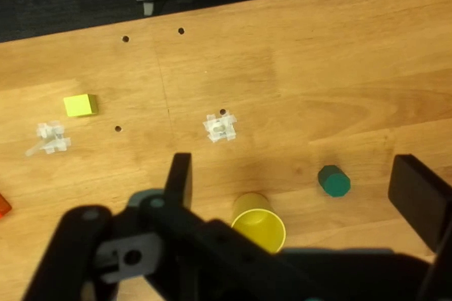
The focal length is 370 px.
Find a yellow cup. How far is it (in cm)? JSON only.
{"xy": [258, 223], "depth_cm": 59.4}
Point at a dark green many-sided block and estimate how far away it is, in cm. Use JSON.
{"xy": [332, 179], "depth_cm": 54.5}
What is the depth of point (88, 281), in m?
0.085
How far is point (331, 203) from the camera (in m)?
0.594
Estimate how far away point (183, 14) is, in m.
0.527
